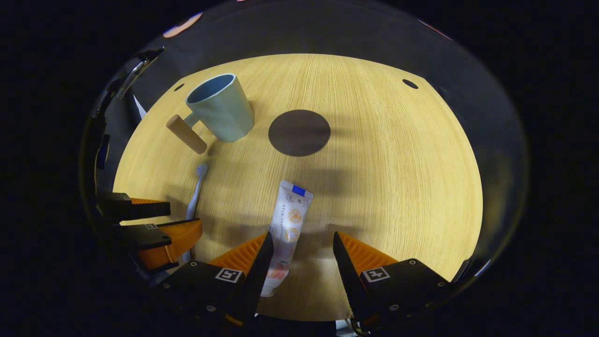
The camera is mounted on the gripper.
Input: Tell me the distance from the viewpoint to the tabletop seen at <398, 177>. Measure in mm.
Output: Approximately 170 millimetres.
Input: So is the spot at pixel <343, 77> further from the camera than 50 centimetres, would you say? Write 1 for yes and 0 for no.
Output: 0
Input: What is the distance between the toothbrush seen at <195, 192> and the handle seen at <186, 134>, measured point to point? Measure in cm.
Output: Approximately 9.1 centimetres.
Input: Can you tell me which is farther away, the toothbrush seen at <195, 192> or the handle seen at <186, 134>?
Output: The toothbrush.
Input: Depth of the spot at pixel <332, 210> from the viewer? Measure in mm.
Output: Approximately 162 millimetres.
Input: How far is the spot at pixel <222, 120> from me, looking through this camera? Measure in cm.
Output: Approximately 15.9 centimetres.
